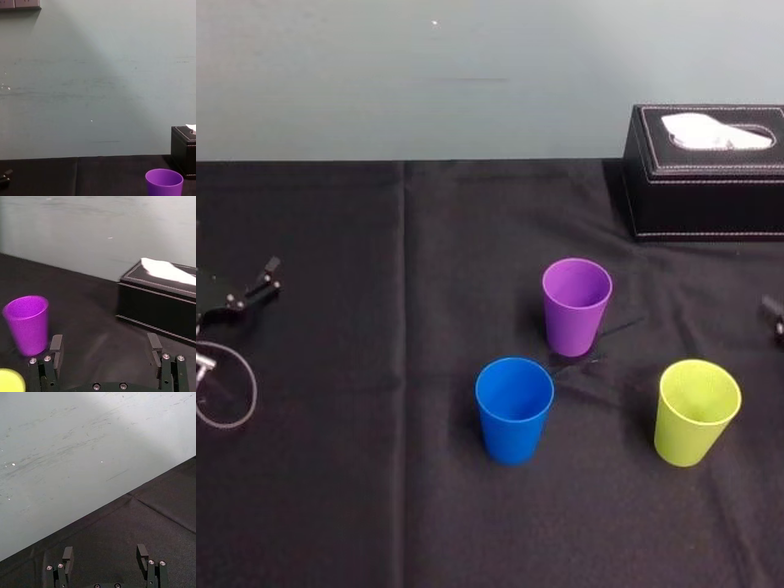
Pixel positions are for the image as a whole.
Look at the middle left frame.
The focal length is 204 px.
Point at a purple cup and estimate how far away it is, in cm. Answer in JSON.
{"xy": [27, 324], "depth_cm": 29.3}
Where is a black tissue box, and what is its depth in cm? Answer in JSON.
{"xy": [183, 306], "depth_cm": 32.7}
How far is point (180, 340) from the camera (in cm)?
35.5
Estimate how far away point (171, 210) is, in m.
0.663
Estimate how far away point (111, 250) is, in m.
0.840
